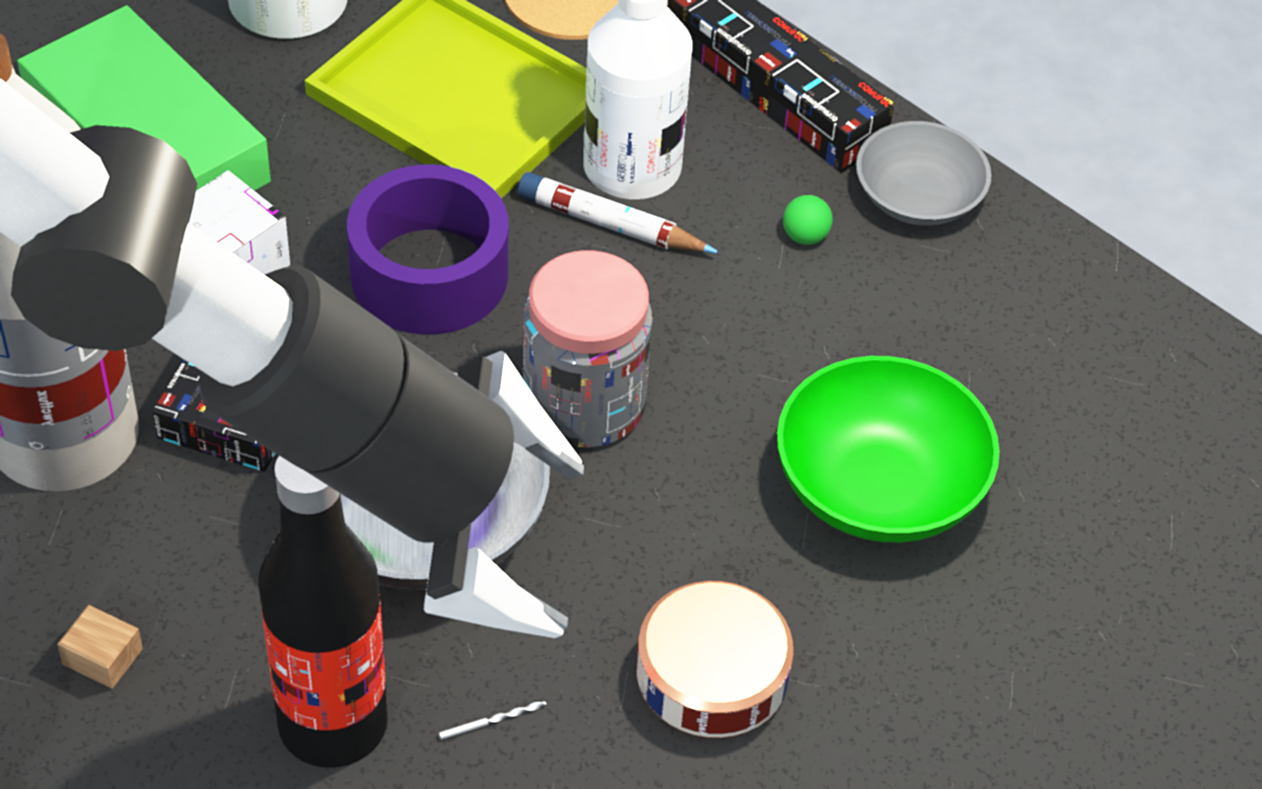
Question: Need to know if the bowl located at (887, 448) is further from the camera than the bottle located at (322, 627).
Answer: Yes.

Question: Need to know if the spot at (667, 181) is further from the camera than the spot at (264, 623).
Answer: Yes.

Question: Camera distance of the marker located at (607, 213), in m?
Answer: 1.56 metres.

